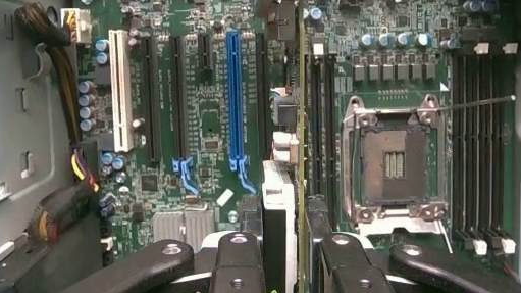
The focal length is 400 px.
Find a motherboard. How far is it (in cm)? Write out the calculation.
Location: (192, 89)
Endpoints: (80, 100), (508, 95)
Span in the image = sqrt((508 - 80)**2 + (100 - 95)**2) = 428 px
Actual span ~ 31.3 cm
Depth = focal length * actual span / span in the image = 400 * 31.3 / 428 = 29.3 cm
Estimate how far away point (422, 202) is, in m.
0.296
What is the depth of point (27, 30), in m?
0.226
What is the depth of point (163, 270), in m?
0.090
